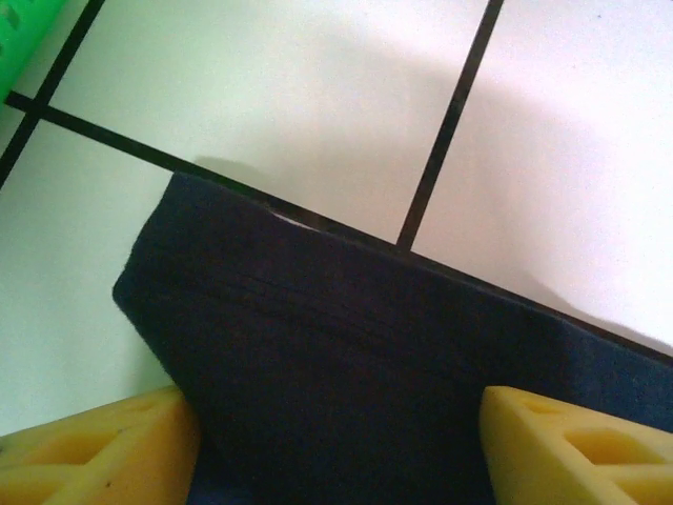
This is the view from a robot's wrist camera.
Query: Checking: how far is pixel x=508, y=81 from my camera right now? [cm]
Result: About 11.2 centimetres.
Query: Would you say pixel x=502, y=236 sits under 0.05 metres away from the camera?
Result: No.
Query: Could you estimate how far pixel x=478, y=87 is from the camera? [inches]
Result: About 4.4 inches.
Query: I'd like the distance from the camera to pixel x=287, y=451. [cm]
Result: About 8.7 centimetres.
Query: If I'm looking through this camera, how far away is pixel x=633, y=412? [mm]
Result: About 95 millimetres.
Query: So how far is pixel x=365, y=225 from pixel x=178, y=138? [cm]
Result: About 5.3 centimetres.
